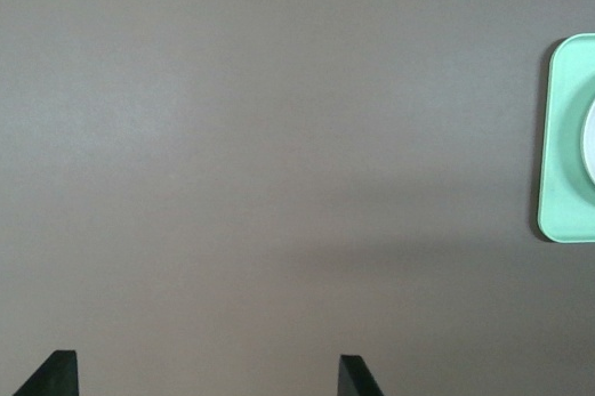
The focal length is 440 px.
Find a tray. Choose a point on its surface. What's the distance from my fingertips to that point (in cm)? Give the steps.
Where the fingertips would meet: pixel (208, 379), depth ≈ 16.4 cm
Tray: pixel (569, 193), depth ≈ 57.6 cm
Forward = object depth − fingertip depth = 57.6 − 16.4 = 41.2 cm
Right of the fingertips ≈ 44.8 cm
Down from the fingertips ≈ -8.8 cm
Distance = √(forward² + right² + down²) = √(41.2² + 44.8² + (-8.8)²) = 61.5 cm
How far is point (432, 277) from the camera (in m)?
0.604
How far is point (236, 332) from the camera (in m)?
0.621
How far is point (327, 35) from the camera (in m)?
0.563
